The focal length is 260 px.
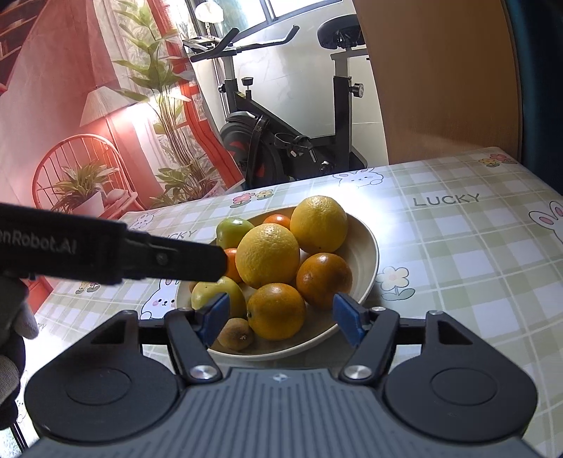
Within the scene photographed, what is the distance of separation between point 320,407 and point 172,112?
1.25m

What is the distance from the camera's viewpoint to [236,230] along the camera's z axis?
0.919 ft

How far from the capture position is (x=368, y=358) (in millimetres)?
61

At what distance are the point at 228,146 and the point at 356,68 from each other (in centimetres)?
78.2

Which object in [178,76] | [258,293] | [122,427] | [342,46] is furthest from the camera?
[178,76]

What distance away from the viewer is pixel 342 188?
0.38 m

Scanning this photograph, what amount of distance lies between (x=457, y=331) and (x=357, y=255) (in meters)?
0.17

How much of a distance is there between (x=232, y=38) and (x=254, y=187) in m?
0.83

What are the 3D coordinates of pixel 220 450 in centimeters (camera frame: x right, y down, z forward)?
(-1.0, 3.9, 3.3)

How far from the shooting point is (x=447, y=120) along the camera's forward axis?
40.1 cm

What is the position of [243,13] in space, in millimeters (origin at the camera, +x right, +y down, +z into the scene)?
(-227, -1383, 1228)

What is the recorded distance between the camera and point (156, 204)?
105.0cm

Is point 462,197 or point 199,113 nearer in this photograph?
point 462,197

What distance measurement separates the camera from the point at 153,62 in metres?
0.88

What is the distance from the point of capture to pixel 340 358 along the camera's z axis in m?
0.17

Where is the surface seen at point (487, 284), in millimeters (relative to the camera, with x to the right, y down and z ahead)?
(174, 45, 164)

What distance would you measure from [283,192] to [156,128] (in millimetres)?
879

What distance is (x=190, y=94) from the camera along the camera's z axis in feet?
3.55

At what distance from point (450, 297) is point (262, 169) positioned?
4.039 feet

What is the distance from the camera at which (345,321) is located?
0.335ft

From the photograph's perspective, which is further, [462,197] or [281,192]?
[281,192]

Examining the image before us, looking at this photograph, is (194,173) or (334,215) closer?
(334,215)

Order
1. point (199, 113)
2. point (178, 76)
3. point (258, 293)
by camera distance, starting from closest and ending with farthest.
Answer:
point (258, 293)
point (178, 76)
point (199, 113)
